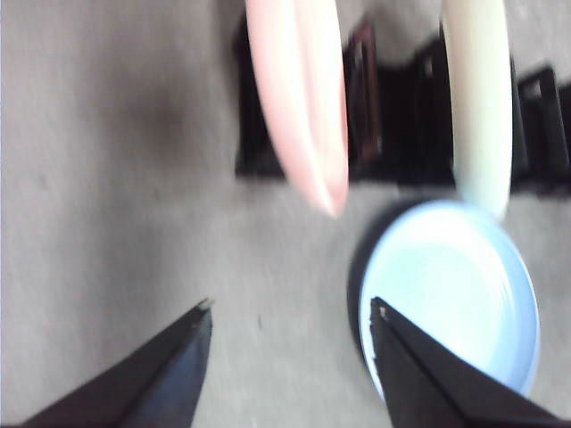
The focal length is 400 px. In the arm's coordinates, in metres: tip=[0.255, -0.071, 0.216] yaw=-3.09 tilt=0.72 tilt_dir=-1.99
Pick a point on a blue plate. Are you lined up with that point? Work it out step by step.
Blue plate: pixel (444, 265)
Where the gripper would land, going straight down: (195, 321)
Error right in the picture ≈ 0.234 m
Error up in the picture ≈ 0.054 m
Picture right, in the arm's axes = (cos(yaw), sin(yaw)) = (cos(-3.09), sin(-3.09)) = (-0.999, -0.052)
Picture up, in the arm's axes = (-sin(yaw), cos(yaw)) = (0.052, -0.999)
Move = error right · picture right + error up · picture up = 0.234 · (-0.999, -0.052) + 0.054 · (0.052, -0.999) = (-0.231, -0.066) m
New position = tip + move = (0.255, -0.071) + (-0.231, -0.066) = (0.024, -0.137) m
Length of the move = √((-0.231)² + (-0.066)²) = 0.240 m
Lined up (within 0.02 m)? 0.240 ≥ 0.02, so no
